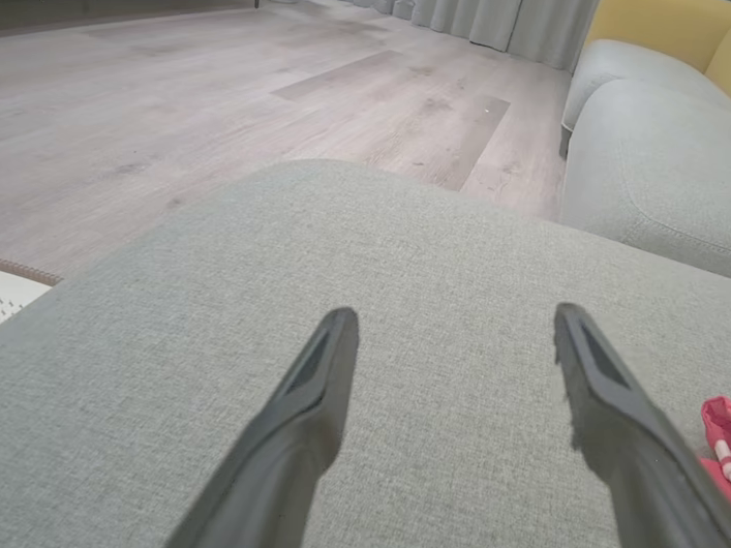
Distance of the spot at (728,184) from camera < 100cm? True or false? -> True
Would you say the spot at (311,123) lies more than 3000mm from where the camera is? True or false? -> False
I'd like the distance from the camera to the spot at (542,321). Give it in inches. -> 12.4in
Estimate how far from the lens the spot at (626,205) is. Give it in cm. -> 67.6cm
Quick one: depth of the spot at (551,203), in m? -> 1.450m
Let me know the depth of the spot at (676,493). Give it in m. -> 0.058m
